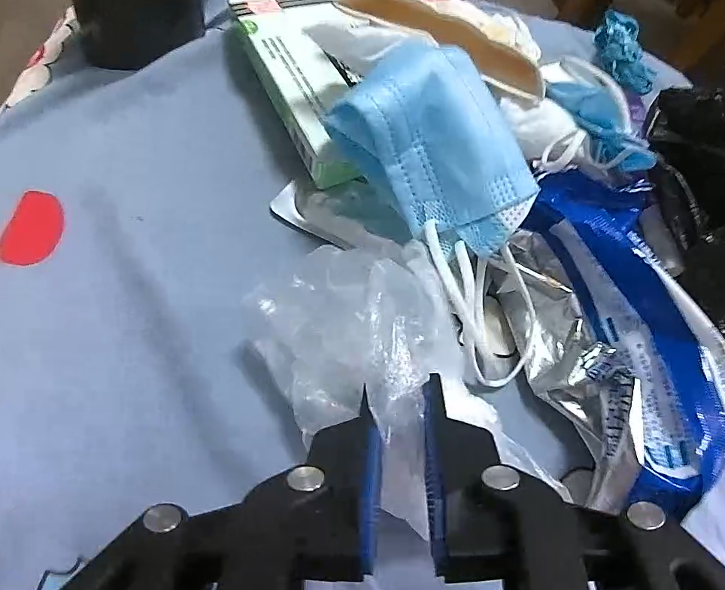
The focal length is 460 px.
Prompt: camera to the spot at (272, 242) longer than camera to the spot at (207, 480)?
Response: Yep.

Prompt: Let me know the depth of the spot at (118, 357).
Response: 15.0 cm.

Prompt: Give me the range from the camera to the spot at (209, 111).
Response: 20.8 cm.

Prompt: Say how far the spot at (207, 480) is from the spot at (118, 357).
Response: 5.4 cm.

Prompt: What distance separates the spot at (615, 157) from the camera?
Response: 16.9 cm.

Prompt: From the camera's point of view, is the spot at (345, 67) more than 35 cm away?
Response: Nope.

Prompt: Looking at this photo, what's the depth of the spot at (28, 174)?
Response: 17.3 cm.

